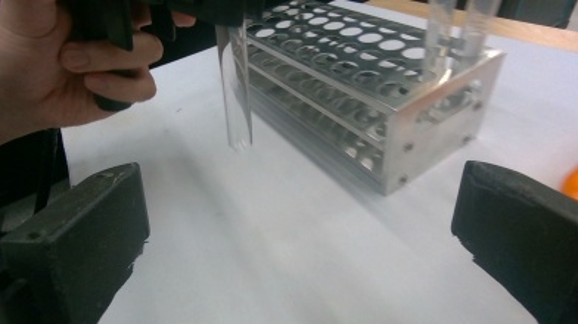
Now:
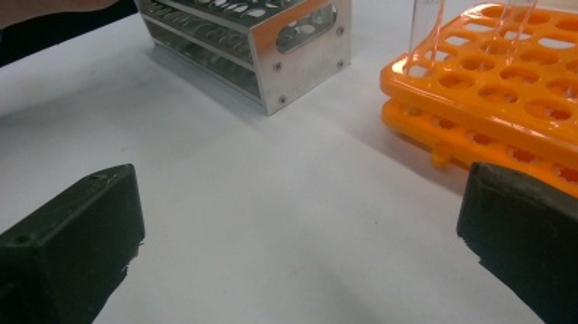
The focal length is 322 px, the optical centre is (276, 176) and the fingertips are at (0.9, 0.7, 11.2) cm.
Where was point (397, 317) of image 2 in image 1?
out of view
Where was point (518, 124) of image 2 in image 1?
out of view
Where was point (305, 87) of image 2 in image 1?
[428, 165]
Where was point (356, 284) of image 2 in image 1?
out of view
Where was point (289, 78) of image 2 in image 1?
[416, 158]
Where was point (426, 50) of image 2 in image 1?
out of view
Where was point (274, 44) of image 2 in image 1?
[412, 125]
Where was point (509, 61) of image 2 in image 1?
out of view
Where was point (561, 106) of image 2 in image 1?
out of view
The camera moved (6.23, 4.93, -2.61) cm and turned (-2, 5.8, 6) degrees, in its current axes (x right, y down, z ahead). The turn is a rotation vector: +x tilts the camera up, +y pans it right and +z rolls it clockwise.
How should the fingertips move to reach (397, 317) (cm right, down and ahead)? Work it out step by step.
Same point in image 1: out of view, so can't triangulate
Estimated depth ≈ 14.7 cm
Right of the camera = (x − centre x) × depth ÷ focal length = (397 − 276) × 14.7 ÷ 322 = 5.5 cm
Down from the camera = (y − centre y) × depth ÷ focal length = (317 − 176) × 14.7 ÷ 322 = 6.4 cm
From the fingertips = (right, down, depth) − fingertips = (5.5, 6.4, 14.7) − (0.9, 0.7, 11.2) = (4.6, 5.7, 3.5) cm
If I closed now, would that point be between the fingertips? no
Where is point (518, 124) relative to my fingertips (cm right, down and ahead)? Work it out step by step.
Same point in image 1: out of view, so can't triangulate
Estimated depth ≈ 15.1 cm
Right of the camera ≈ 11.5 cm
Down from the camera ≈ -2.5 cm
From the fingertips = (right, down, depth) − fingertips = (11.5, -2.5, 15.1) − (0.9, 0.7, 11.2) = (10.6, -3.2, 3.9) cm
If I closed now, would that point be between the fingertips? no
